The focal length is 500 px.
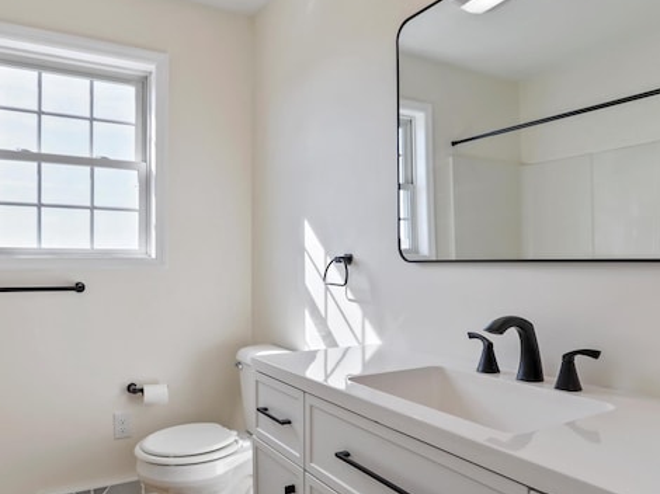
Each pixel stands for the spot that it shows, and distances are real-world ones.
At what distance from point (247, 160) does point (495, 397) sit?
1.98 m

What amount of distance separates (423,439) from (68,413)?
6.56 feet

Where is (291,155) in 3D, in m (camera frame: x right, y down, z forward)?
(-0.19, -0.44, 2.45)

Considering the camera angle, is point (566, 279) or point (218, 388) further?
point (218, 388)

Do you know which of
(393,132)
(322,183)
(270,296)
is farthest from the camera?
(270,296)

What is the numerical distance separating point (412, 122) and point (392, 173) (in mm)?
183

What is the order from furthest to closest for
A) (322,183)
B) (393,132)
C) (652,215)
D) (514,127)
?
(322,183), (393,132), (514,127), (652,215)

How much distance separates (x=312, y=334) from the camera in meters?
2.24

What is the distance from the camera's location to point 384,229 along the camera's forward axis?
1.84 m

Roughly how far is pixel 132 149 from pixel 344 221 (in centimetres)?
130

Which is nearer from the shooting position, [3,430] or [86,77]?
[3,430]

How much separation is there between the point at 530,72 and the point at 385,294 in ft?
2.72

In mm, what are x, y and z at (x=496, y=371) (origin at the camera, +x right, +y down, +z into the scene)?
(438, 331, 1353)

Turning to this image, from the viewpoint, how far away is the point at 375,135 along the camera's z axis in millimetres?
1893

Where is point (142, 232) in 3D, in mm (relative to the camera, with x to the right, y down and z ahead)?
(-990, -77, 2583)

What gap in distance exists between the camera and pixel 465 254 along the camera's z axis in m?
1.55

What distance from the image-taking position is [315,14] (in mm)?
2287

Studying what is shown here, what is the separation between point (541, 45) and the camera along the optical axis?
1.41m

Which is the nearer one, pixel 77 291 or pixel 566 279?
pixel 566 279

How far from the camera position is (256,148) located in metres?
2.80

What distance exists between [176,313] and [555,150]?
76.2 inches

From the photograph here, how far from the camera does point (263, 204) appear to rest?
271 centimetres

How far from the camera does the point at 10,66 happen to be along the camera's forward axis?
2325 millimetres
